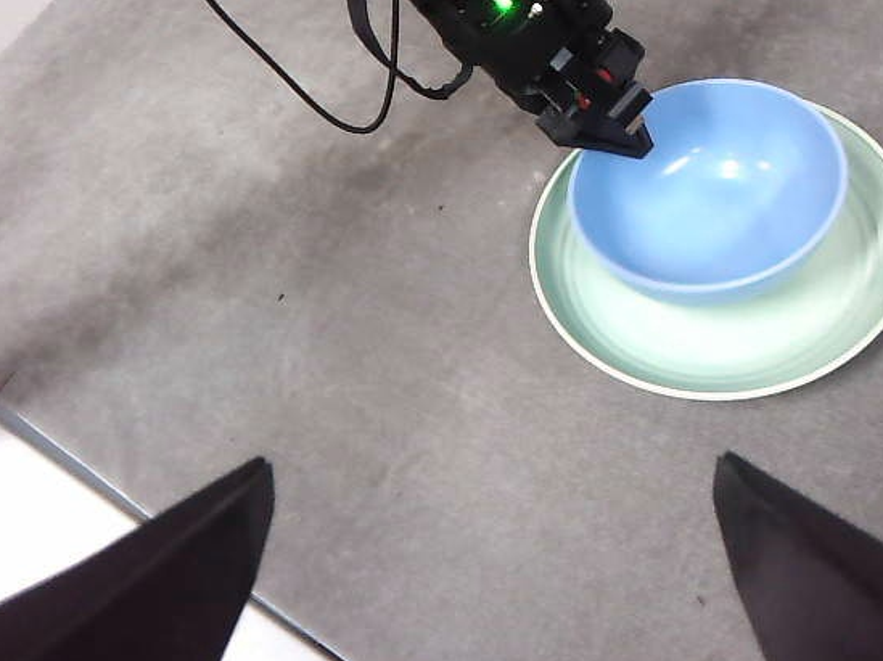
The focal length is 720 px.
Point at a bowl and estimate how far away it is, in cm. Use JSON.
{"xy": [706, 180], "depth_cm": 43.2}
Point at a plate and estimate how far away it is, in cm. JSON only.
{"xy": [739, 346], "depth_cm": 38.0}
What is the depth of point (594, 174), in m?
0.409
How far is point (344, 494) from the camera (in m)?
0.403
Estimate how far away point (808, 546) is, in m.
0.091
